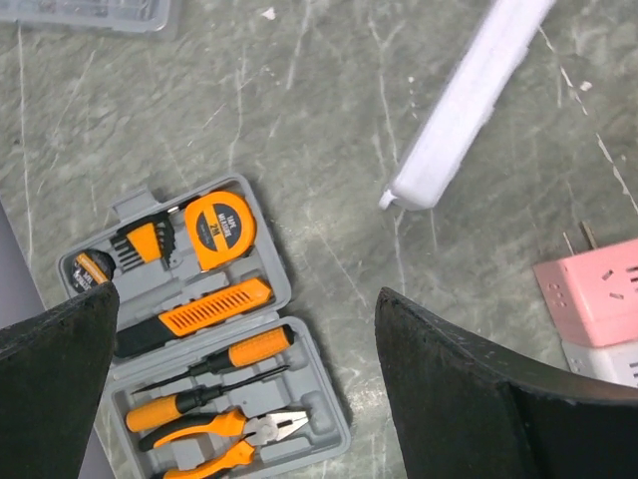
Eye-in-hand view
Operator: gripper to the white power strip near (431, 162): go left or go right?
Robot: right
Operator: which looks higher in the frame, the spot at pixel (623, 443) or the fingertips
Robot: In the frame, the fingertips appear higher than the spot at pixel (623, 443).
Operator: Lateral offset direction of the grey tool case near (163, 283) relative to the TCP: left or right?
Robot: Left!
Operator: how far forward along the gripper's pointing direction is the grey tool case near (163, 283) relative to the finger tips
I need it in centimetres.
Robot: It's 14 centimetres.
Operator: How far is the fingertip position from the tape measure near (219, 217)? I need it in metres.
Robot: About 0.22 metres straight-line.
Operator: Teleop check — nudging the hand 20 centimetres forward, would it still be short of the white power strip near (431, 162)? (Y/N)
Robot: N
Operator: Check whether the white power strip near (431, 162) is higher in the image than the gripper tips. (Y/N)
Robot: Y.
